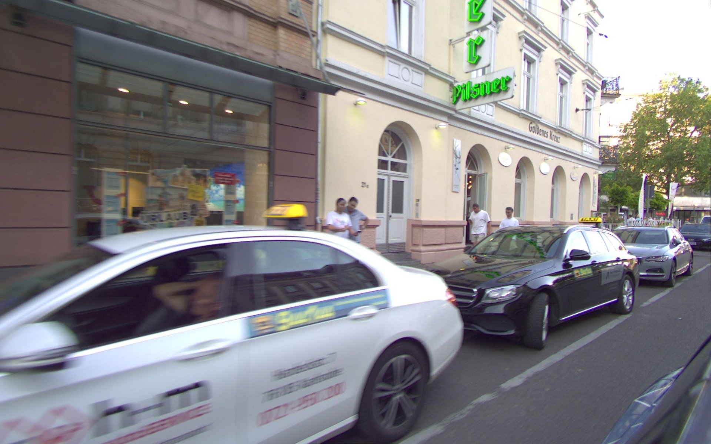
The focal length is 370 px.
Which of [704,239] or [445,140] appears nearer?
[445,140]

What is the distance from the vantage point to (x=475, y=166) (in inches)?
536

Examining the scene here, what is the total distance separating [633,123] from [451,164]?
146 feet

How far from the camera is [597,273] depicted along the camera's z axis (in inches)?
210

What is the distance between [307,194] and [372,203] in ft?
6.98

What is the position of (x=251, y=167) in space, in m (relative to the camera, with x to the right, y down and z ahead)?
(-2.10, -1.02, 7.79)

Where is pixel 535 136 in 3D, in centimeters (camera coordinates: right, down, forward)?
(749, -317, 1487)

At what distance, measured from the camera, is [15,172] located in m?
4.76

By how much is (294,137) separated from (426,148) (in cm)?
455

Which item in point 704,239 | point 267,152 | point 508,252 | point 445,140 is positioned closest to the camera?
point 508,252

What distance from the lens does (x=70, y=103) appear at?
6087mm

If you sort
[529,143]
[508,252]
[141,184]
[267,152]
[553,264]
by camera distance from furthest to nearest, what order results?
[529,143], [267,152], [508,252], [141,184], [553,264]

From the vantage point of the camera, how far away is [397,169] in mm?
10368

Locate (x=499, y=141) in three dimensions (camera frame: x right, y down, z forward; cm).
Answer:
(541, -266, 1334)

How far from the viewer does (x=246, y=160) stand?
795cm

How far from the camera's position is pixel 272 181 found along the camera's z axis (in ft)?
23.5

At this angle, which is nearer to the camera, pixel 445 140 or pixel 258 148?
pixel 258 148

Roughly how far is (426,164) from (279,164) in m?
4.89

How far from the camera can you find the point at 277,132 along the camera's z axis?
23.7 feet

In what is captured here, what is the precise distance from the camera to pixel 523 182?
1571 cm

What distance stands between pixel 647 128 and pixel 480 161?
119ft

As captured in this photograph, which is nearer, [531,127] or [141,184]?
[141,184]

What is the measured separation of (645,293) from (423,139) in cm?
617
